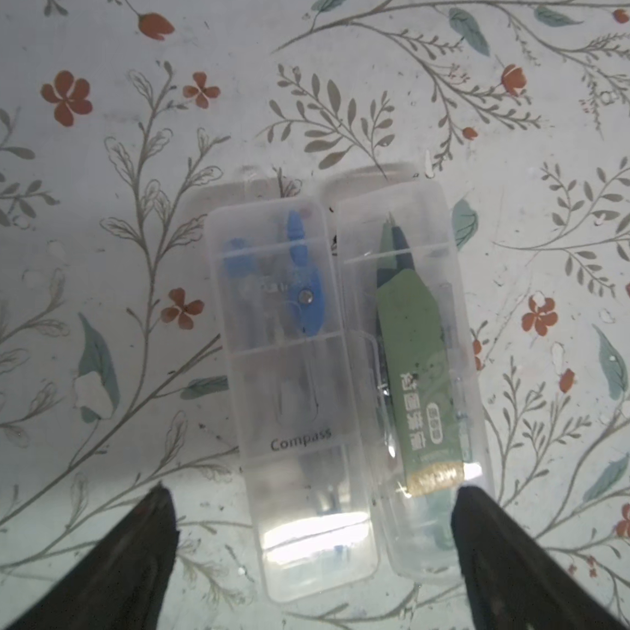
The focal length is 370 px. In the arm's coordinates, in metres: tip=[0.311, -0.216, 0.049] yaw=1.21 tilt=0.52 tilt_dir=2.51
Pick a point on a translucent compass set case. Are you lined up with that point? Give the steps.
Translucent compass set case: at (356, 399)
Going straight down, the gripper lands at: (313, 461)
Error right in the image ≈ 0.014 m
Error up in the image ≈ 0.019 m
Image right, in the arm's axes = (cos(yaw), sin(yaw)) = (cos(1.21), sin(1.21)) = (0.353, 0.936)
Image up, in the arm's axes = (-sin(yaw), cos(yaw)) = (-0.936, 0.353)
Move = error right * image right + error up * image up = 0.014 * (0.353, 0.936) + 0.019 * (-0.936, 0.353) = (-0.013, 0.020) m
Goal = tip + move = (0.311, -0.216) + (-0.013, 0.020) = (0.298, -0.196) m
Length of the move = sqrt((-0.013)^2 + 0.020^2) = 0.024 m
Lined up (within 0.02 m)? 0.024 >= 0.02, so no
